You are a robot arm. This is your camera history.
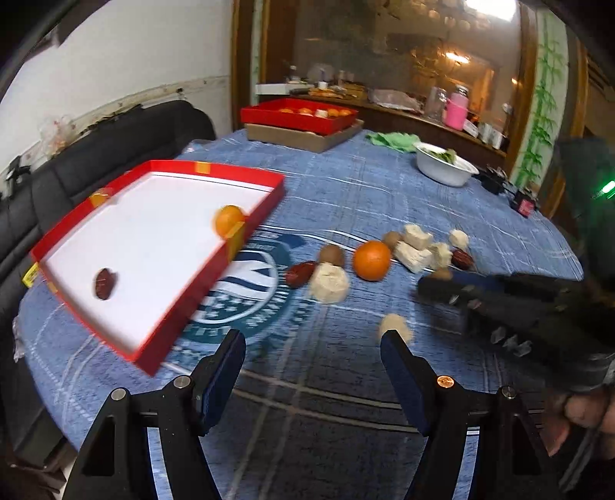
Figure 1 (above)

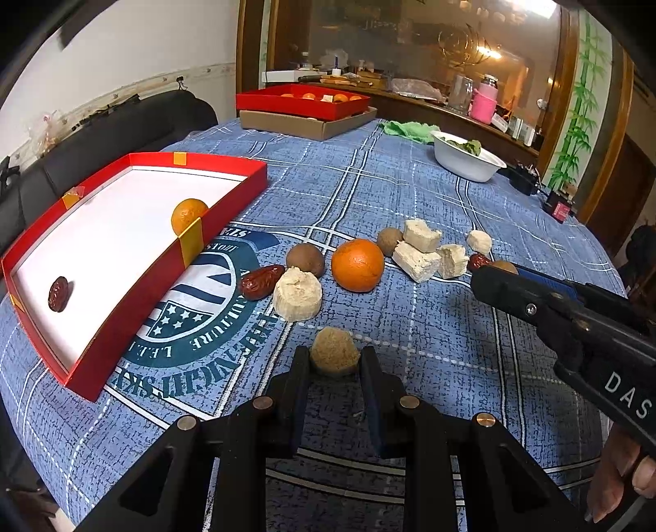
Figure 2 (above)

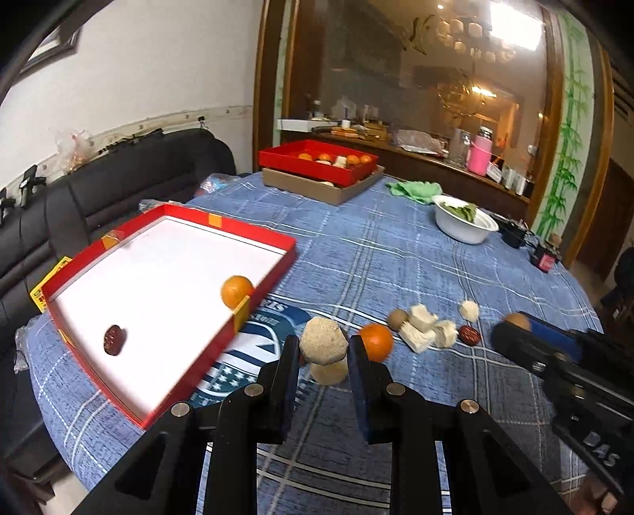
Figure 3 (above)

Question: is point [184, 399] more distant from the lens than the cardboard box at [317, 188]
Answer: no

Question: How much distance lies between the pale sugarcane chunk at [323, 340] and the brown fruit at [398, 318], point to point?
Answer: around 5.1 inches

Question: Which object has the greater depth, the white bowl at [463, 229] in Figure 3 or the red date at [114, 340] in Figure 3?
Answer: the white bowl

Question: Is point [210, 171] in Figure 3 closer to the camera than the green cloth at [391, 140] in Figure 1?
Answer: no

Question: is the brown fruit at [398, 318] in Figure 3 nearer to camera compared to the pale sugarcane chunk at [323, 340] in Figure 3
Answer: no

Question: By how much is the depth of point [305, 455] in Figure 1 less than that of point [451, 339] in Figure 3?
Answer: 4.2 inches

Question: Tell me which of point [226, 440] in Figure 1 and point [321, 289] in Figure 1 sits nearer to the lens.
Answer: point [226, 440] in Figure 1

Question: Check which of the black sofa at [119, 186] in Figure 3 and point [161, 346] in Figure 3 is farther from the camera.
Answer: the black sofa at [119, 186] in Figure 3

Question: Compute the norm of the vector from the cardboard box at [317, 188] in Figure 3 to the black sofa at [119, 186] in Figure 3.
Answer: around 37.9 inches

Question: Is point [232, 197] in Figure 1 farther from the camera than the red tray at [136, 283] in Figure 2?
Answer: yes

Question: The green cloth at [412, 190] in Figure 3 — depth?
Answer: around 22.1 inches

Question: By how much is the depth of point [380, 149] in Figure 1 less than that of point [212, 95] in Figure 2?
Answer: 21.2 inches

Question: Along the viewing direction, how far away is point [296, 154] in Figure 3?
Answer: around 24.7 inches

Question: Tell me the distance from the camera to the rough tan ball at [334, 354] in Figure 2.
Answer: around 4.5 inches

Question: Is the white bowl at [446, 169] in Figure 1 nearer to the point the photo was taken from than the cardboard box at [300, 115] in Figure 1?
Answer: yes

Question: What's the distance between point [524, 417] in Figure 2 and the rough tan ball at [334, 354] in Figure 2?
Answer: around 5.1 inches

